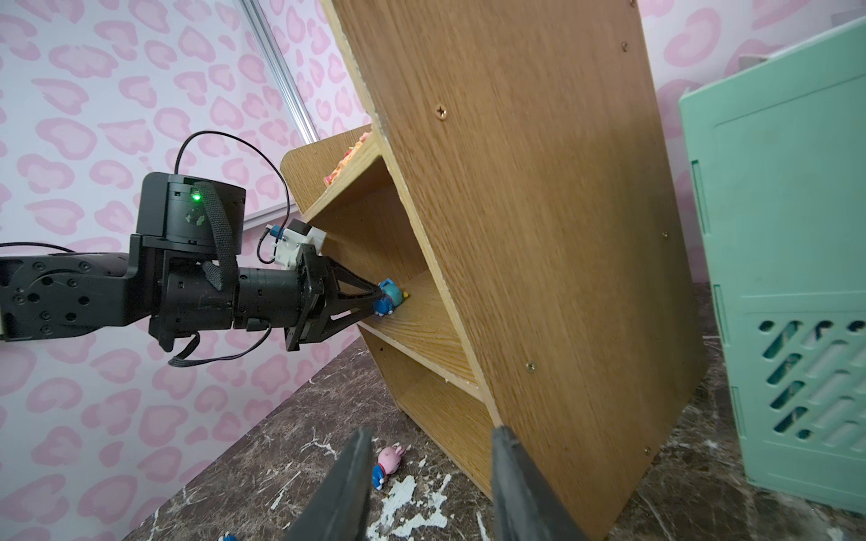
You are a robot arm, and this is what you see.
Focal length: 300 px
Quick one: depth of the pink figurine @ x=389, y=456?
(a) 23.5 cm (b) 38.5 cm
(b) 38.5 cm
Looking at this frame, should the TCP go left to align with the pink figurine @ x=389, y=456?
(a) No (b) Yes
(b) Yes
